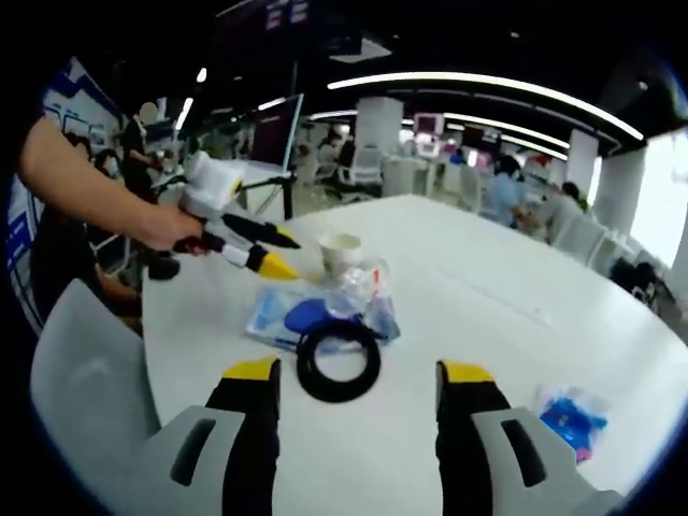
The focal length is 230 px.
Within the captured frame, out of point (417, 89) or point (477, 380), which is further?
point (417, 89)

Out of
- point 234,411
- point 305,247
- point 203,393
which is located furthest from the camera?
point 305,247

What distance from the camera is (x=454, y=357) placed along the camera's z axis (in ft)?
0.920

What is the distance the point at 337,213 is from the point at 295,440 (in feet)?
2.264

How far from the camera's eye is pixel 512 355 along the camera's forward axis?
27.3 centimetres

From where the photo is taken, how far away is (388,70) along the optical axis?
327.7 cm

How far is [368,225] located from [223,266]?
0.428 metres

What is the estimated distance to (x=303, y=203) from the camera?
3377mm

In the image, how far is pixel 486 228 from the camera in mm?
773

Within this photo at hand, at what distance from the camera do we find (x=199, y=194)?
0.213 meters

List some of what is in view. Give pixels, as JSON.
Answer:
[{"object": "small blue packet", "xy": [572, 417]}]

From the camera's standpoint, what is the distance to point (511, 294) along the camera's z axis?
1.361 feet

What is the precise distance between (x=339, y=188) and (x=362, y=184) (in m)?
0.422

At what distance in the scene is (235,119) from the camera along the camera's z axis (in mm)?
4138

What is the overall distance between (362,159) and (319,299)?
3210 mm

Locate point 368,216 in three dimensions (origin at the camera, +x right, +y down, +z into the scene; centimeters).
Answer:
(4.7, -15.0, 75.5)

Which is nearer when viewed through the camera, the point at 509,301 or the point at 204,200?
the point at 204,200

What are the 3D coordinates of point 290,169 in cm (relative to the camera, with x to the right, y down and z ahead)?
(-19.0, -27.7, 62.8)
